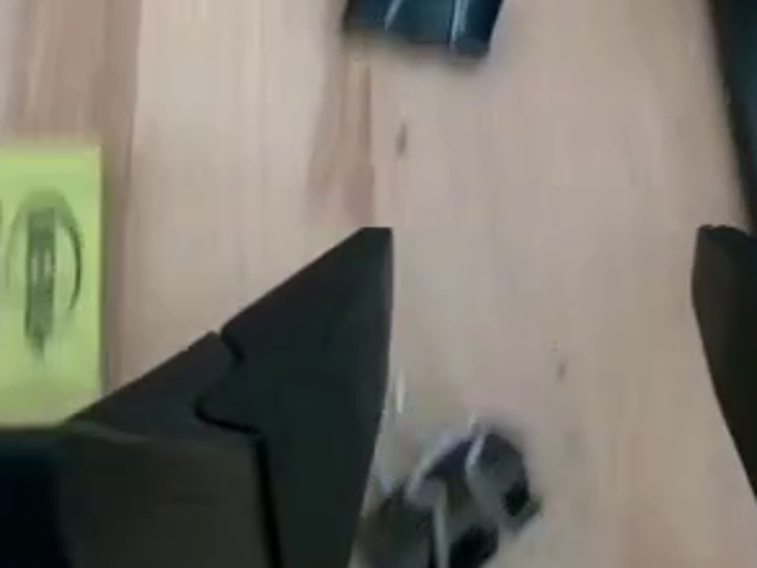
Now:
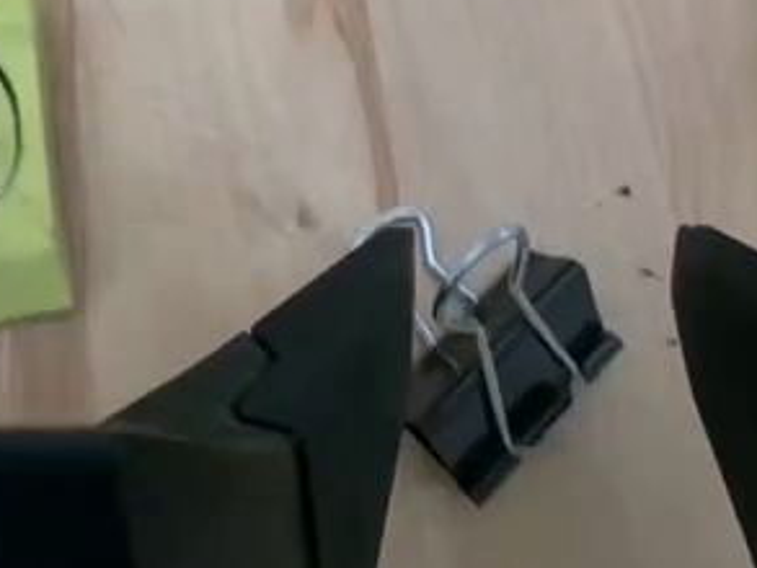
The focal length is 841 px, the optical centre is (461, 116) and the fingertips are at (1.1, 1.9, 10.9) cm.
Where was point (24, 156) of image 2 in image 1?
[81, 294]
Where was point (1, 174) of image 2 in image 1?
[60, 308]
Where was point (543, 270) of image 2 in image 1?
[491, 447]
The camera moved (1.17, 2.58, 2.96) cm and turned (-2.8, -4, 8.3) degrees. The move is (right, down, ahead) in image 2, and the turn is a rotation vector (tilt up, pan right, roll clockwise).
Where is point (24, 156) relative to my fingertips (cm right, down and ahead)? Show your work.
Same point in image 1: (81, 294)
Lens distortion: small
Without the rotation = (81, 294) rotated by (2.8, 4, -8.3) degrees = (178, 294)
Disparity in x = 178 − 24 = 154 px
Pixels from centre = 178 − 461 = -283 px
Depth = (focal length × move right − pixels from centre × move ahead) / disparity = (841 × 1.17 − (-283) × 2.96) / 154 = (983.97 − (-837.68)) / 154 = 1821.65 / 154 = 11.8 cm
Right of the camera = (x − centre x) × depth / focal length = (24 − 461) × 11.8 / 841 = -6.1 cm
Down from the camera = (y − centre y) × depth / focal length = (156 − 116) × 11.8 / 841 = 0.6 cm
Offset = (right, down, depth) − fingertips = (-6.1, 0.6, 11.8) − (1.1, 1.9, 10.9) = (-7.2, -1.3, 0.9) cm
Between the fingers? no
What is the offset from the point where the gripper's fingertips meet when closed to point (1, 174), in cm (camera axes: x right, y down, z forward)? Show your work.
Same point in image 1: (60, 308)
Lens distortion: small
Without the rotation = (60, 308) rotated by (2.8, 4, -8.3) degrees = (161, 310)
Disparity in x = 161 − 1 = 160 px
Pixels from centre = 161 − 461 = -300 px
Depth = (focal length × move right − pixels from centre × move ahead) / disparity = (841 × 1.17 − (-300) × 2.96) / 160 = (983.97 − (-888)) / 160 = 1871.97 / 160 = 11.7 cm
Right of the camera = (x − centre x) × depth / focal length = (1 − 461) × 11.7 / 841 = -6.4 cm
Down from the camera = (y − centre y) × depth / focal length = (174 − 116) × 11.7 / 841 = 0.8 cm
Offset = (right, down, depth) − fingertips = (-6.4, 0.8, 11.7) − (1.1, 1.9, 10.9) = (-7.5, -1.1, 0.8) cm
Between the fingers? no
